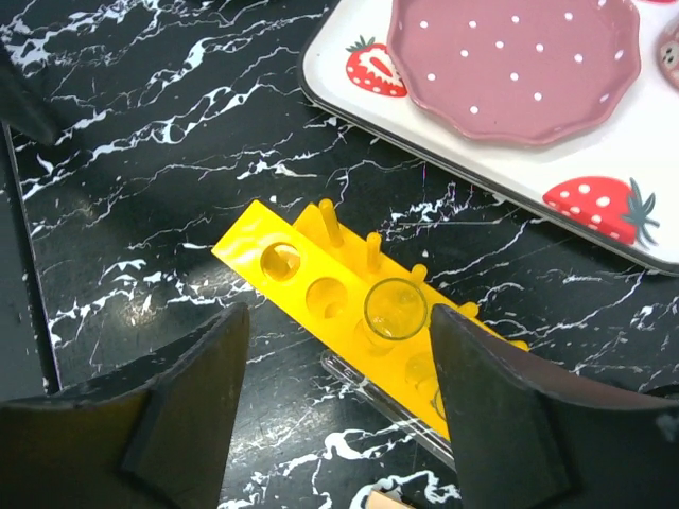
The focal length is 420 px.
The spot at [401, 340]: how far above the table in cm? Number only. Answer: 9.6
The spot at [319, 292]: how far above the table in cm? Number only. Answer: 8.9
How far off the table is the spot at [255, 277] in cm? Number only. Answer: 9.1
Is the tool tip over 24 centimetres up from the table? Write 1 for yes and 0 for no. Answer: 0
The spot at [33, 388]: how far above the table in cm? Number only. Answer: 0.0
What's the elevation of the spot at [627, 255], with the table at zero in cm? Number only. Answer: 1.5
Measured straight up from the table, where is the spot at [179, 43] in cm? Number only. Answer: 0.0
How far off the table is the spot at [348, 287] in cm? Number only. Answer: 9.1
